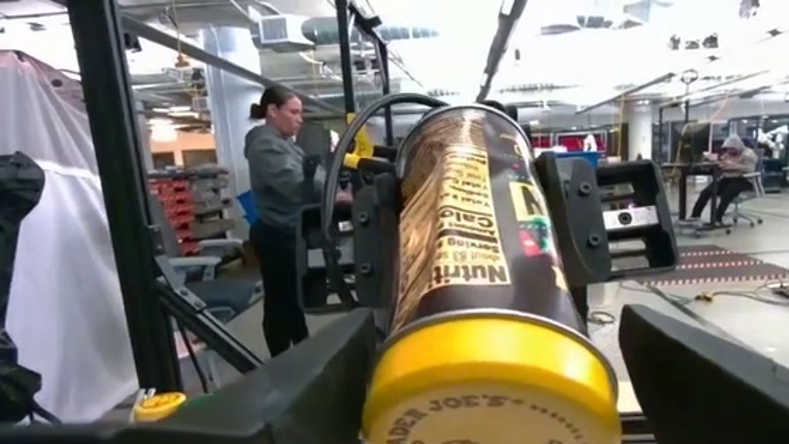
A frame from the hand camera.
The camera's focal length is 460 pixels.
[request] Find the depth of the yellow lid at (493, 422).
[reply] 3.2 inches
